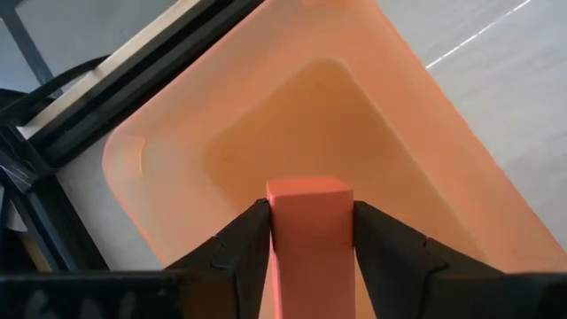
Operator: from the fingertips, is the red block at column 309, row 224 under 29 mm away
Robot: yes
